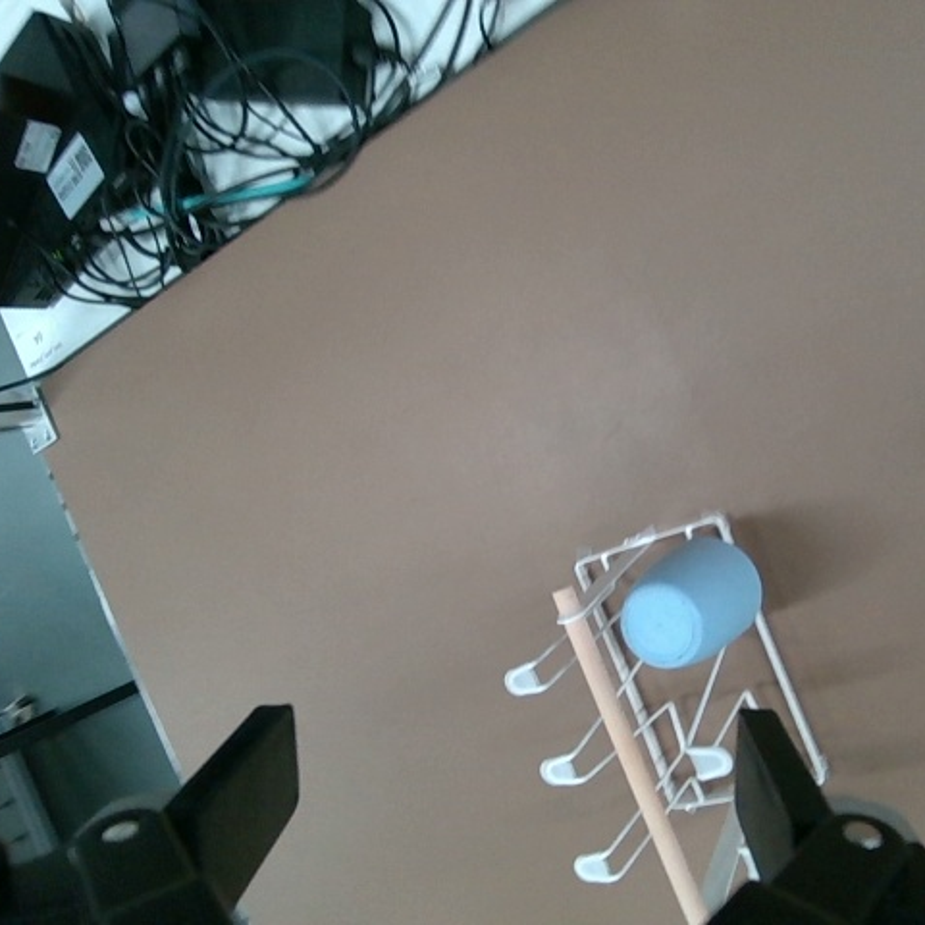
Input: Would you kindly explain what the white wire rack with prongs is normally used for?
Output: It is normally used for holding and drying dishes such as cups.
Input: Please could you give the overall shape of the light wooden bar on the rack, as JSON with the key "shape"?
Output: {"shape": "long, straight rod"}
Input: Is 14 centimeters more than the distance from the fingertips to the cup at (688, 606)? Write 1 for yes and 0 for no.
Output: 0
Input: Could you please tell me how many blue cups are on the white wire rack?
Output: There is one blue cup on the rack.
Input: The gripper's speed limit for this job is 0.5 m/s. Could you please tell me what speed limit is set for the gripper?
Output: 0.5 m/s
